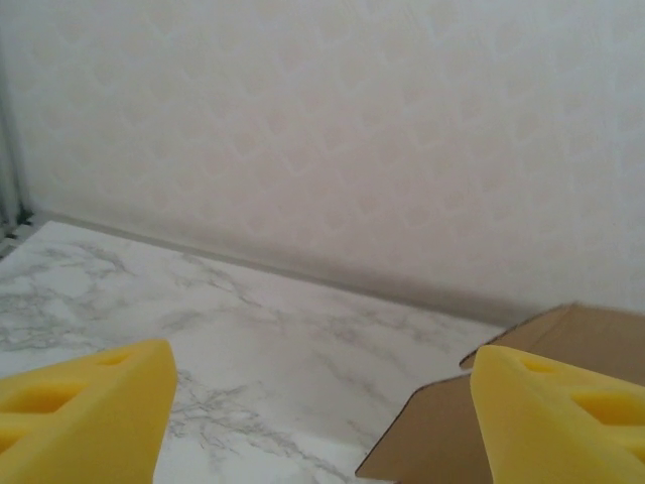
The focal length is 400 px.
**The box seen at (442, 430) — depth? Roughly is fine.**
It's about 24 centimeters away.

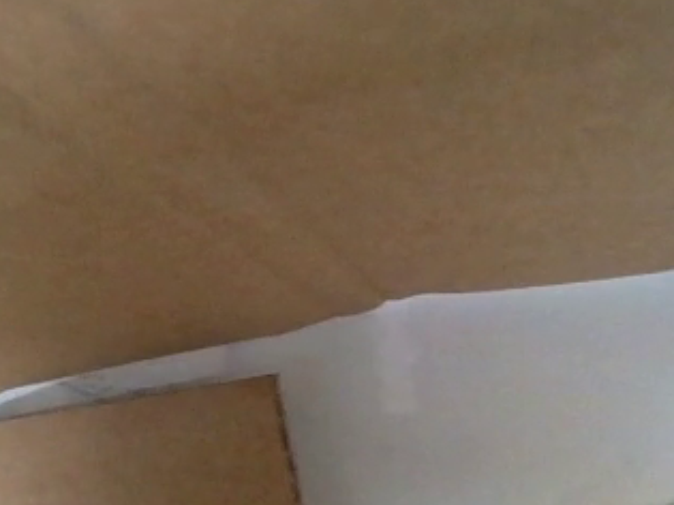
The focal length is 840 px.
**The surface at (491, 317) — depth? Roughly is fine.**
It's about 9 centimeters away.

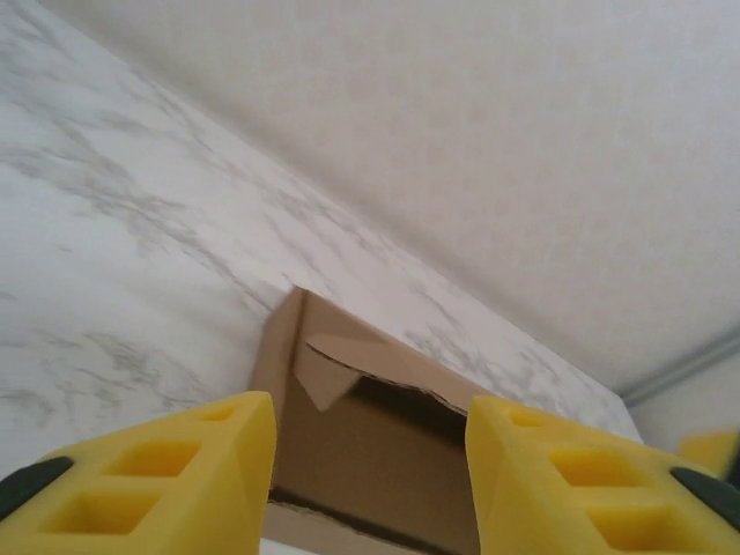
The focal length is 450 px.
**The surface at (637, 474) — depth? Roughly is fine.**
It's about 6 centimeters away.

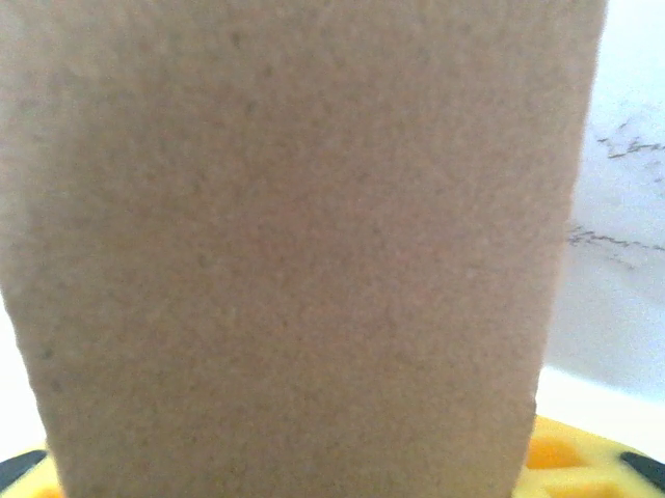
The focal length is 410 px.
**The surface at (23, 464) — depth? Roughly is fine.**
It's about 6 centimeters away.

